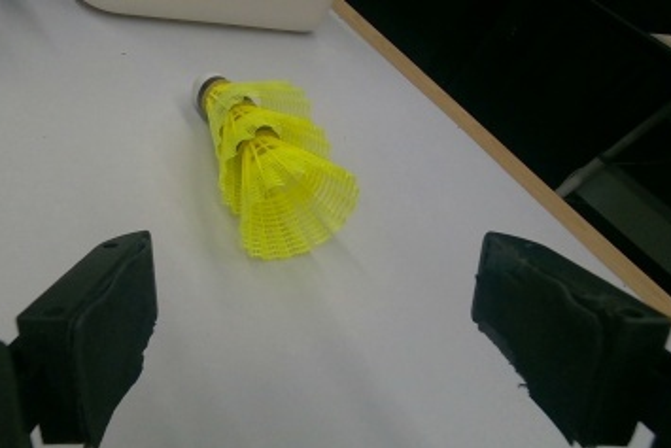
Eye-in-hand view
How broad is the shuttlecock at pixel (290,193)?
5.9cm or so.
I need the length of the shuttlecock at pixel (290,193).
I make the shuttlecock at pixel (290,193) about 9.8cm.
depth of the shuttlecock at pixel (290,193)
Around 22.7cm.
